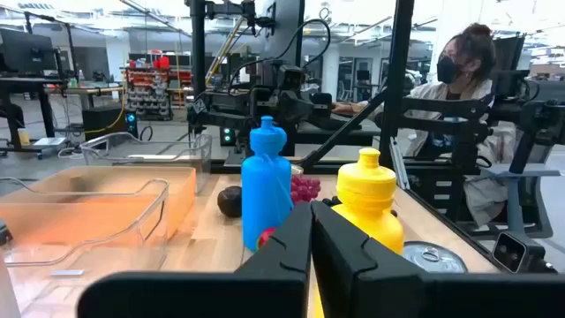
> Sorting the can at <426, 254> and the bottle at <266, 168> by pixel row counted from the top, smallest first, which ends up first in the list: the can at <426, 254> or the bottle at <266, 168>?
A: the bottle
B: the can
A
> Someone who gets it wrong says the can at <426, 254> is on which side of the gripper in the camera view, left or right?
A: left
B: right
A
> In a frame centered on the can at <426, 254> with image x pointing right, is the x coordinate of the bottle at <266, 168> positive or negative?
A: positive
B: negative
B
